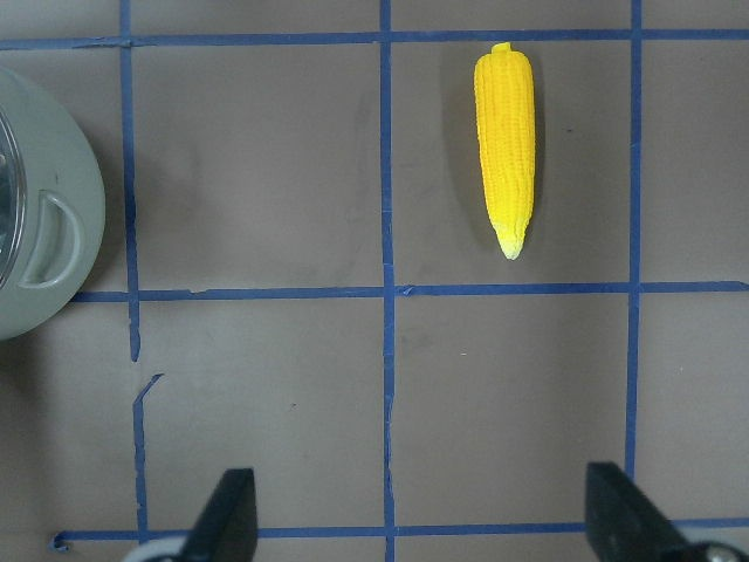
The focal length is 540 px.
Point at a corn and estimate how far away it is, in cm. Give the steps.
Location: (503, 76)
Edge pixels: (501, 44), (514, 259)
Size in pixels = sqrt((514 - 501)^2 + (259 - 44)^2) = 215 px
Actual size ≈ 19.2 cm
Depth = focal length * actual size / size in pixels = 540 * 19.2 / 215 = 48.2 cm
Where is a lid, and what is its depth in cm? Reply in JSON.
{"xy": [12, 170], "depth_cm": 37.7}
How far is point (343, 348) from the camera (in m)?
0.527
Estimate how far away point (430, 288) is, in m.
0.525
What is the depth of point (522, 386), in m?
0.532
